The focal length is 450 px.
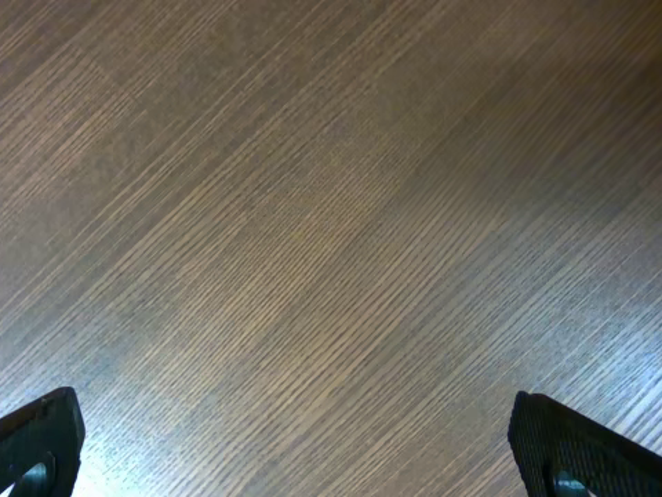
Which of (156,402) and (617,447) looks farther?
(156,402)

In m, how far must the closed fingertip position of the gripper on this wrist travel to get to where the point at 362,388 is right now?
0.161

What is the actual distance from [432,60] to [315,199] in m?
0.105

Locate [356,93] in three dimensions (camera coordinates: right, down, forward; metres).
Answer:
(0.014, -0.089, 0.257)

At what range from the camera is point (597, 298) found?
0.253 m

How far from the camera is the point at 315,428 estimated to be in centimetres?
24.7

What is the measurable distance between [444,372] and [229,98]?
7.75 inches

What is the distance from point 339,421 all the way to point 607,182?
200 mm

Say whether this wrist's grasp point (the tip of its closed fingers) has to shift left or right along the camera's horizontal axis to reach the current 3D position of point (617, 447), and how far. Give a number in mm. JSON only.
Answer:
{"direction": "right", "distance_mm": 49}

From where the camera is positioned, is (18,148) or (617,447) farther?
(18,148)

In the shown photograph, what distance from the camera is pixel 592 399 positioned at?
25.0 cm

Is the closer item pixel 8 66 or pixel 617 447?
pixel 617 447

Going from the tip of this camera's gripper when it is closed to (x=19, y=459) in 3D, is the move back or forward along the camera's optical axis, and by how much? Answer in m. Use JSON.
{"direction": "back", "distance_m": 0.024}

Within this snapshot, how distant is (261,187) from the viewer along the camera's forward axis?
25.4 centimetres

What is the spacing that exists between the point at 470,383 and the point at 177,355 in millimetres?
164

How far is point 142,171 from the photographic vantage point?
25.4 cm

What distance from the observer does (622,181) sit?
0.841 ft

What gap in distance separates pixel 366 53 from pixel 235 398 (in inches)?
8.26

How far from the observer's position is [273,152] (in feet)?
0.836

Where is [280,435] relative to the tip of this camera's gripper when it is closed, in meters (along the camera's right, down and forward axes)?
(-0.023, 0.069, 0.152)

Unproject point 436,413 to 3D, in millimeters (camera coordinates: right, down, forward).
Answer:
(58, 90, 249)

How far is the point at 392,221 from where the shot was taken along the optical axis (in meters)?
0.253

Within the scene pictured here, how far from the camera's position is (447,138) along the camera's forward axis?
0.256 meters

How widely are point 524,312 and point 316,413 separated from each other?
0.128m

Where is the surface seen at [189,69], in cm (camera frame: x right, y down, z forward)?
(-8.3, -10.5, 25.7)
